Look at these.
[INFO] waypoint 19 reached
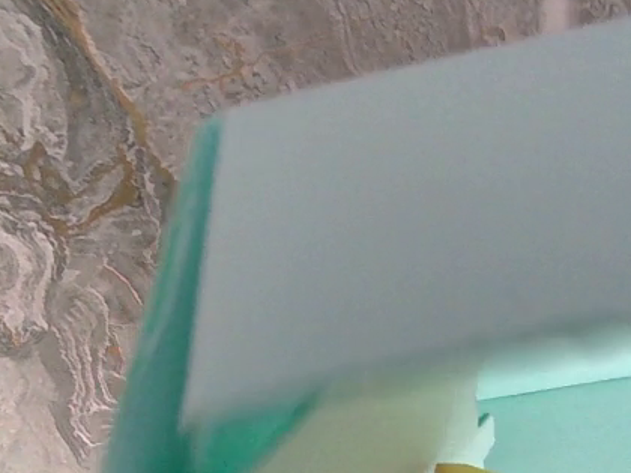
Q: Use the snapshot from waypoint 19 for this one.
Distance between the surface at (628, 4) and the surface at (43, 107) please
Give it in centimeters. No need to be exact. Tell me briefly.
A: ~19 cm
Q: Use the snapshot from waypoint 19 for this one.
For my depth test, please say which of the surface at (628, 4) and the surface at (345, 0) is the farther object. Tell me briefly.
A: Probably the surface at (628, 4).
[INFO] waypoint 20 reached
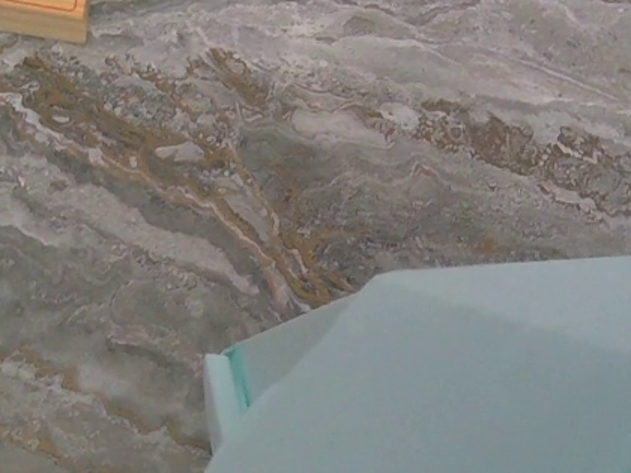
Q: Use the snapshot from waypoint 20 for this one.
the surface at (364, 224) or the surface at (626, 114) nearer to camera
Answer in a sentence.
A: The surface at (364, 224) is closer.
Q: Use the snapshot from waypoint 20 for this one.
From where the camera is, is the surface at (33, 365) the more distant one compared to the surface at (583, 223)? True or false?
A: false
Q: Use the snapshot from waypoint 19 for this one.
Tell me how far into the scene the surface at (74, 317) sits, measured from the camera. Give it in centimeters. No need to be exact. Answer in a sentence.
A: It's roughly 15 cm from the lens.
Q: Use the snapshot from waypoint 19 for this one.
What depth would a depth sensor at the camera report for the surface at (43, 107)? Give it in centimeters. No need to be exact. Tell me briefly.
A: About 14 cm from the camera.
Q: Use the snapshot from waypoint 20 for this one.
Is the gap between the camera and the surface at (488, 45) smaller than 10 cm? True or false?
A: false
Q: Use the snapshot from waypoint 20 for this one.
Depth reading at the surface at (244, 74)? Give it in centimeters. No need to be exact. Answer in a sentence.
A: That's 24 cm.
